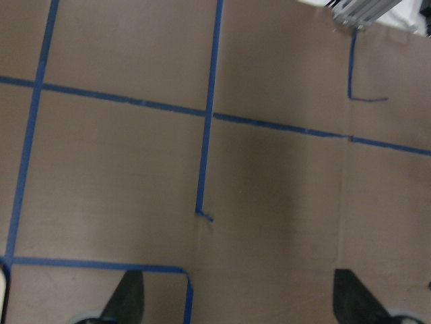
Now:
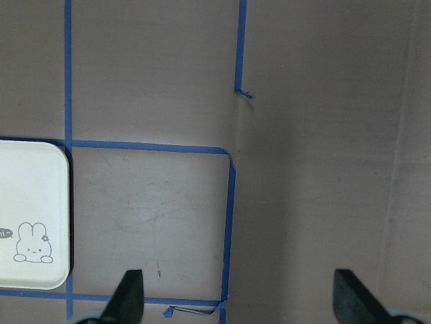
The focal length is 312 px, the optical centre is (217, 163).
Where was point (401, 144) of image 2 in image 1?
[340, 265]
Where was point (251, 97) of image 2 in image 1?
[211, 219]
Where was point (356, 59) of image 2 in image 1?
[301, 189]
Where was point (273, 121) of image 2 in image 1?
[230, 241]
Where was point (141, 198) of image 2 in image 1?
out of view
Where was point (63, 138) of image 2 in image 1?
[3, 254]
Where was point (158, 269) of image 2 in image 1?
out of view
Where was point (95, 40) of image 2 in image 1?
[60, 154]
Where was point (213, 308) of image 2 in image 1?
out of view
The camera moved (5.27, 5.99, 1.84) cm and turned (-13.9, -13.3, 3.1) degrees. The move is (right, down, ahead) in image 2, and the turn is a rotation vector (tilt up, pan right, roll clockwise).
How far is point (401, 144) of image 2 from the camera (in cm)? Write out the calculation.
In image 1: (340, 265)
Lens distortion: small
With the camera's turn undone = (340, 265) rotated by (13.9, 13.3, -3.1) degrees = (429, 184)
Shift in y = 184 − 144 = 40 px
Pixels from centre = 184 − 163 = 21 px
Depth = (focal length × move down − pixels from centre × move ahead) / shift = (312 × 5.99 − 21 × 1.84) / 40 = (1868.88 − 38.64) / 40 = 1830.24 / 40 = 45.8 cm
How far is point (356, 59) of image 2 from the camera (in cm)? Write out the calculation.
In image 1: (301, 189)
Lens distortion: small
With the camera's turn undone = (301, 189) rotated by (13.9, 13.3, -3.1) degrees = (387, 104)
Shift in y = 104 − 59 = 45 px
Pixels from centre = 104 − 163 = -59 px
Depth = (focal length × move down − pixels from centre × move ahead) / shift = (312 × 5.99 − (-59) × 1.84) / 45 = (1868.88 − (-108.56)) / 45 = 1977.44 / 45 = 43.9 cm
